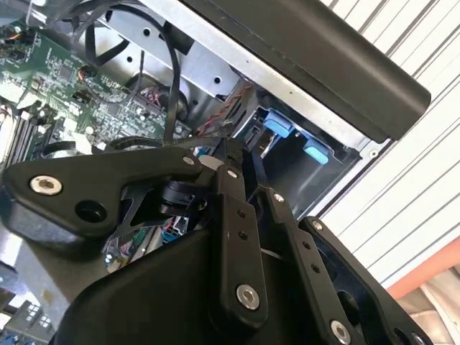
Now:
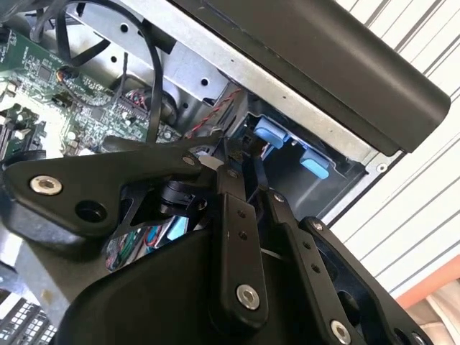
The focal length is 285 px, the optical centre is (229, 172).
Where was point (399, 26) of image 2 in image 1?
[392, 29]
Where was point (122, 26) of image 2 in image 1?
[145, 31]
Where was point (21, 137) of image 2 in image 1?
[43, 132]
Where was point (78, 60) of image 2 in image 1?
[100, 60]
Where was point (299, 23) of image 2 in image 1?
[303, 31]
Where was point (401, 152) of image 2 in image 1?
[389, 139]
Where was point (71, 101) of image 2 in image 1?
[90, 98]
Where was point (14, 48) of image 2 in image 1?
[39, 49]
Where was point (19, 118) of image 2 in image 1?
[41, 114]
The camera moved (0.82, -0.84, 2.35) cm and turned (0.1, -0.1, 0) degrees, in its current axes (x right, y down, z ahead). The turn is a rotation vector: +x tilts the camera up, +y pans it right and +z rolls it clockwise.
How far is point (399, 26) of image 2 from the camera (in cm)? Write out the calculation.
Match in image 1: (392, 29)
Lens distortion: small
Without the rotation = (392, 29) rotated by (-0.1, 0.1, 0) degrees = (393, 29)
Parallax in x = 393 - 399 = -6 px, too small to triangulate
Depth ≈ 26.0 cm
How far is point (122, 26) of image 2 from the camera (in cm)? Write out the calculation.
Match in image 1: (145, 31)
Lens distortion: small
Without the rotation = (145, 31) rotated by (-0.1, 0.1, 0) degrees = (146, 32)
Parallax in x = 146 - 122 = 24 px
Pixels from centre = 146 - 229 = -83 px
Depth = (focal length * move right - pixels from centre * move ahead) / parallax = (285 * 0.82 - (-83) * 2.35) / 24 = (233.7 - (-195.05)) / 24 = 428.75 / 24 = 17.9 cm
